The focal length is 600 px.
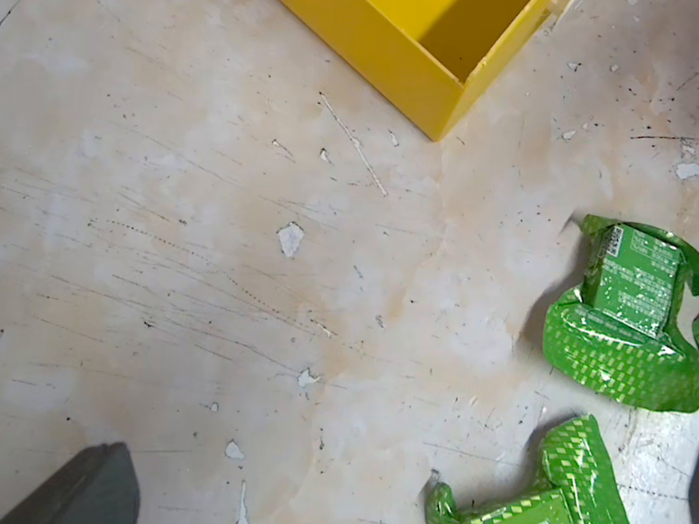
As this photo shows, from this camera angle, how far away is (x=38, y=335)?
259mm

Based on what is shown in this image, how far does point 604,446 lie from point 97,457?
22.1cm

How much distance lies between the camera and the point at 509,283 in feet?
0.902

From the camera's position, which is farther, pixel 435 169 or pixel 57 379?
pixel 435 169

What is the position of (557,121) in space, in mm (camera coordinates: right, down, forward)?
(107, -67, 294)

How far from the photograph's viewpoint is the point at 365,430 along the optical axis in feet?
0.848

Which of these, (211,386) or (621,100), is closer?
(211,386)

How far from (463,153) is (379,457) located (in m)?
0.131

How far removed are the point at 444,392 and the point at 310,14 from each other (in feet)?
0.564

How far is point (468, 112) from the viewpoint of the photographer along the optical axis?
29.2 centimetres

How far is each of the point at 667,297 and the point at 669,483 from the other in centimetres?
7.1

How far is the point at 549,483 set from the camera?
24.9 cm

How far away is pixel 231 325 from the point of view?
264 mm

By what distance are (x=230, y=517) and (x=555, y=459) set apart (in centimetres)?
12.5

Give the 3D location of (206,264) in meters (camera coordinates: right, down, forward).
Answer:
(-0.060, -0.001, 0.269)

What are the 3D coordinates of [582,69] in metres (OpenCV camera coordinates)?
(0.125, -0.096, 0.302)

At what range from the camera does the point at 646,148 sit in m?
0.294

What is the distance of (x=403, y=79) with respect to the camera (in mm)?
260

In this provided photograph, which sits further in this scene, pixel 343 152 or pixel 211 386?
pixel 343 152

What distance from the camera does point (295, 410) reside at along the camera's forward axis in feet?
0.848
